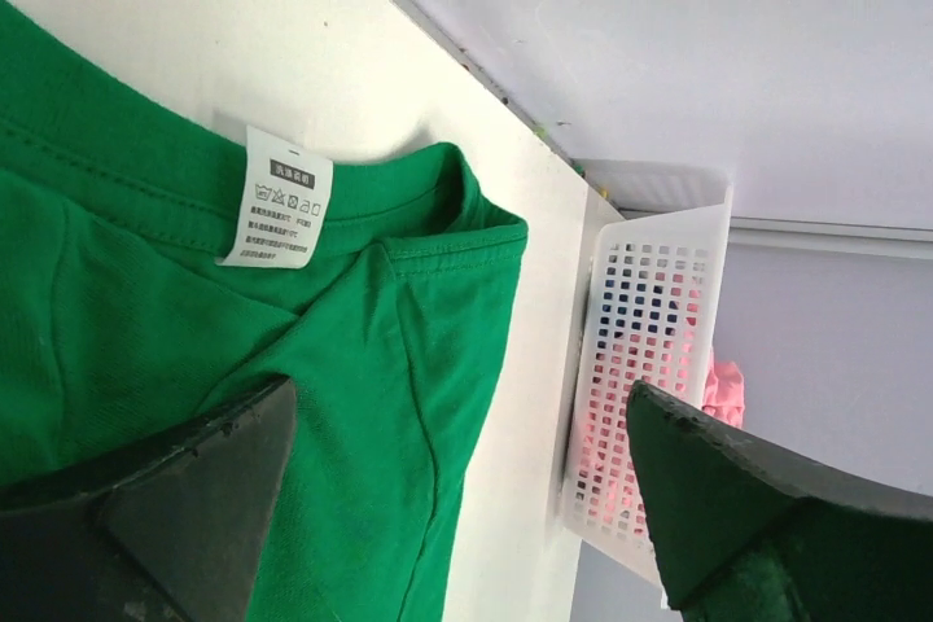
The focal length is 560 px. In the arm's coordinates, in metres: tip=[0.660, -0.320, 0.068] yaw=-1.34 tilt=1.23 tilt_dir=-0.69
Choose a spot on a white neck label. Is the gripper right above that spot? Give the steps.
White neck label: at (277, 197)
Where the gripper would land: (337, 357)
Error right in the picture ≈ -0.026 m
Error up in the picture ≈ 0.048 m
Picture right, in the arm's axes = (cos(yaw), sin(yaw)) = (cos(-1.34), sin(-1.34)) = (0.229, -0.973)
Picture up, in the arm's axes = (-sin(yaw), cos(yaw)) = (0.973, 0.229)
Move = error right × picture right + error up × picture up = -0.026 × (0.229, -0.973) + 0.048 × (0.973, 0.229) = (0.041, 0.036) m
Goal = tip + move = (0.660, -0.320) + (0.041, 0.036) = (0.701, -0.284) m
Length of the move = √(0.041² + 0.036²) = 0.055 m
Lined up (within 0.02 m)? 0.055 ≥ 0.02, so no
